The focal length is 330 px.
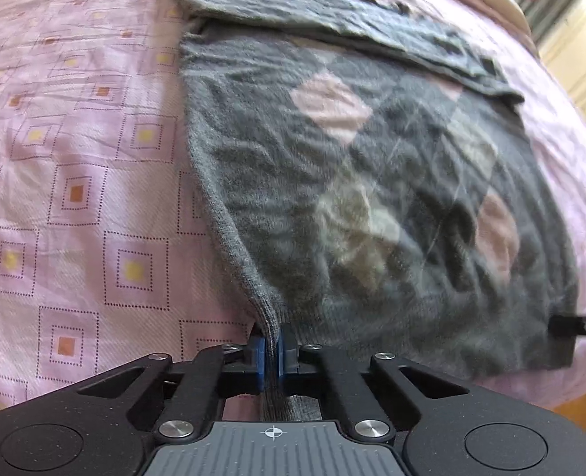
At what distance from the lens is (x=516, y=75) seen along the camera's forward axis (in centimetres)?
46.8

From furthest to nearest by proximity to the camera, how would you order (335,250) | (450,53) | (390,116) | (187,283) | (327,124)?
(450,53), (390,116), (327,124), (335,250), (187,283)

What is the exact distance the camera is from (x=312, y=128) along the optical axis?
0.217 meters

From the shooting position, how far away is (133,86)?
202 millimetres

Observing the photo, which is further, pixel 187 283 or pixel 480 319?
pixel 480 319

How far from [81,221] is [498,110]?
44.4 centimetres

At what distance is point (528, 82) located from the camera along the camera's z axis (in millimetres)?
481

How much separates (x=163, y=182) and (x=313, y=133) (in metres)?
0.103

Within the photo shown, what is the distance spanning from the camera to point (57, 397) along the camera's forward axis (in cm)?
5.7

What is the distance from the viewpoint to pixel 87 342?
135 millimetres

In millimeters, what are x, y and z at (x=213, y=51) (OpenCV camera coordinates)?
(-61, -150, 230)

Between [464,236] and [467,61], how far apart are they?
0.304 metres

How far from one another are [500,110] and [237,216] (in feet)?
1.209

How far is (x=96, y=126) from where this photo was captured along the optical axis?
0.180 m

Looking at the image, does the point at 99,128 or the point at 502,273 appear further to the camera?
the point at 502,273

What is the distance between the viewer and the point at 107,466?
42 mm

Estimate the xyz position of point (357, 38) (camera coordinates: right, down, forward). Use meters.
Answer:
(0.068, -0.203, 0.289)

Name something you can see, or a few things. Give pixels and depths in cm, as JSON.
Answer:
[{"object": "grey knit sweater", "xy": [366, 172], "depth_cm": 21.5}, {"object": "pink bedsheet", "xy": [55, 159], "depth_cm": 16.4}]
